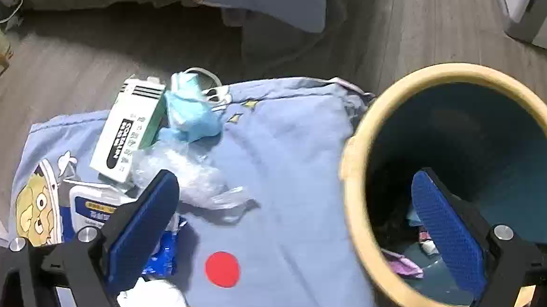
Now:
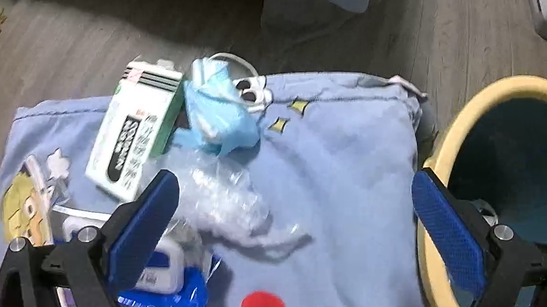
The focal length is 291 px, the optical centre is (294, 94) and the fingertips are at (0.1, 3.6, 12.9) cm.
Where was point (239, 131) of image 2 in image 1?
[203, 122]
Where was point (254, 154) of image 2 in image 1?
[217, 141]
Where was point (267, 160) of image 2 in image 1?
[226, 145]
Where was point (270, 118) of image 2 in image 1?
[229, 114]
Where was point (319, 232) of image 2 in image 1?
[265, 199]
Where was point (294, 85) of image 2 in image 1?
[249, 90]
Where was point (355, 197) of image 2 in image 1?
[294, 170]
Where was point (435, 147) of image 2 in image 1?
[358, 127]
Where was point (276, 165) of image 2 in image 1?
[232, 148]
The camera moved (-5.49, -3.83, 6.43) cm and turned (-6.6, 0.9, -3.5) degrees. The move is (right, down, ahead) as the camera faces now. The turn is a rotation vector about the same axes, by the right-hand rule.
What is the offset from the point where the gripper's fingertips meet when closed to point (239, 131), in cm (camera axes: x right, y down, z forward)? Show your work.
Same point in image 1: (203, 122)
Lens distortion: small
Without the rotation = (203, 122) rotated by (6.6, -0.9, 3.5) degrees = (198, 83)
Disparity in y = 83 - 131 = -48 px
Pixels from centre = 83 - 94 = -11 px
Depth = (focal length · move down - pixels from centre · move ahead) / disparity = (291 · (-3.83) - (-11) · 6.43) / (-48) = (-1114.53 - (-70.73)) / (-48) = -1043.8 / (-48) = 21.7 cm
Right of the camera = (x - centre x) · depth / focal length = (239 - 294) · 21.7 / 291 = -4.1 cm
Down from the camera = (y - centre y) · depth / focal length = (131 - 94) · 21.7 / 291 = 2.8 cm
From the fingertips = (right, down, depth) - fingertips = (-4.1, 2.8, 21.7) - (0.1, 3.6, 12.9) = (-4.2, -0.8, 8.8) cm
Between the fingers? no
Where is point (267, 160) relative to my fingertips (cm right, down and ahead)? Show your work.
Same point in image 1: (226, 145)
Lens distortion: small
Without the rotation = (226, 145) rotated by (6.6, -0.9, 3.5) degrees = (220, 107)
Disparity in y = 107 - 160 = -53 px
Pixels from centre = 107 - 94 = 13 px
Depth = (focal length · move down - pixels from centre · move ahead) / disparity = (291 · (-3.83) - 13 · 6.43) / (-53) = (-1114.53 - 83.59) / (-53) = -1198.12 / (-53) = 22.6 cm
Right of the camera = (x - centre x) · depth / focal length = (267 - 294) · 22.6 / 291 = -2.1 cm
Down from the camera = (y - centre y) · depth / focal length = (160 - 94) · 22.6 / 291 = 5.1 cm
From the fingertips = (right, down, depth) - fingertips = (-2.1, 5.1, 22.6) - (0.1, 3.6, 12.9) = (-2.2, 1.5, 9.7) cm
Between the fingers? no
